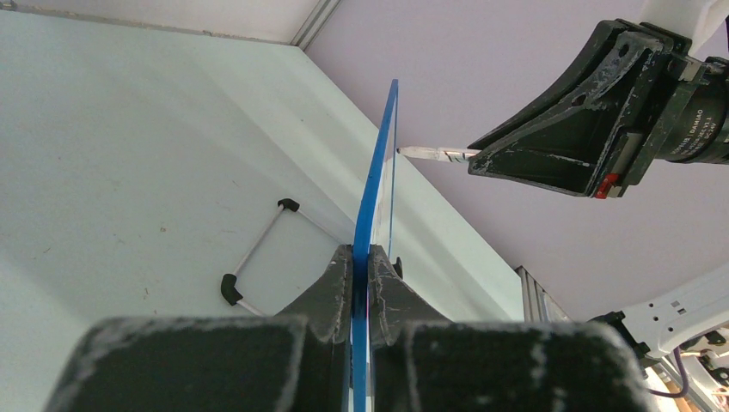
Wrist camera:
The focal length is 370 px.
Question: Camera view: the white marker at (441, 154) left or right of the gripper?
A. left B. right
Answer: B. right

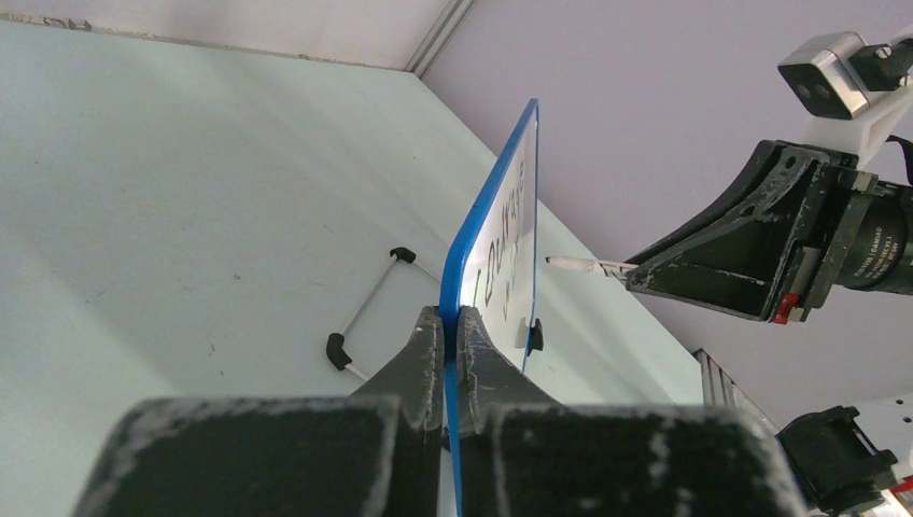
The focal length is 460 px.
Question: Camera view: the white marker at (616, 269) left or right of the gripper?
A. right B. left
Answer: A. right

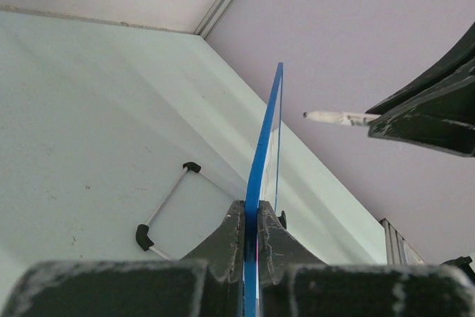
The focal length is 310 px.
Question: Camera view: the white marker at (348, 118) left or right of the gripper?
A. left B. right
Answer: B. right

